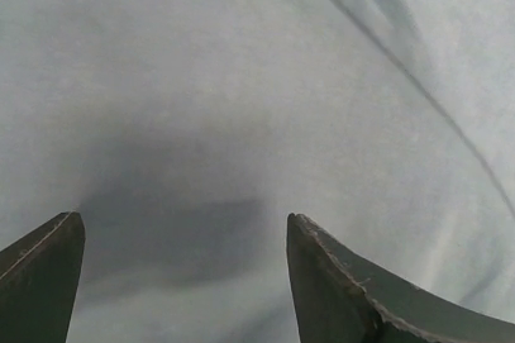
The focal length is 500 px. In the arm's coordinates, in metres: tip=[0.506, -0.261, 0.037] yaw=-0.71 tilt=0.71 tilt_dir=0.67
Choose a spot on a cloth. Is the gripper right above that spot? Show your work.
Cloth: at (181, 38)
Spot straight below the gripper: (175, 202)
Error right in the image ≈ 0.001 m
Error up in the image ≈ 0.055 m
Image right, in the arm's axes = (cos(yaw), sin(yaw)) = (cos(-0.71), sin(-0.71)) = (0.758, -0.652)
Image up, in the arm's axes = (-sin(yaw), cos(yaw)) = (0.652, 0.758)
Move = error right · image right + error up · image up = 0.001 · (0.758, -0.652) + 0.055 · (0.652, 0.758) = (0.037, 0.041) m
Goal = tip + move = (0.506, -0.261) + (0.037, 0.041) = (0.543, -0.220) m
Distance to move = √(0.037² + 0.041²) = 0.055 m
Lined up (within 0.02 m)? 0.055 ≥ 0.02, so no
